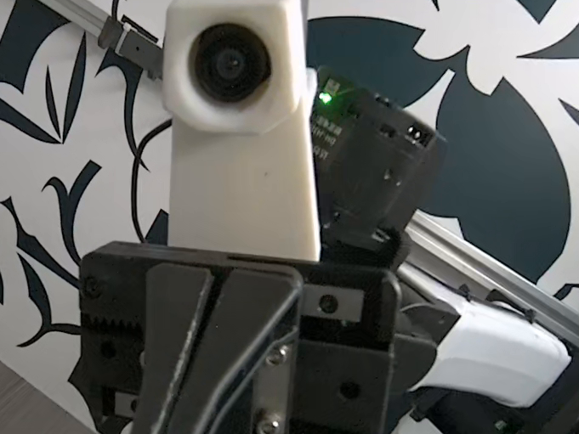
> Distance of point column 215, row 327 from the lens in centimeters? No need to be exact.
Roughly 15 cm.
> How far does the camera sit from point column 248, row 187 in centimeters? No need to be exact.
Looks like 18 cm.
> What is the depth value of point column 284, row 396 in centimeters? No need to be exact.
About 17 cm from the camera.
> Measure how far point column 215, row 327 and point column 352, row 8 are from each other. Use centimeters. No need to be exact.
I get 64 cm.
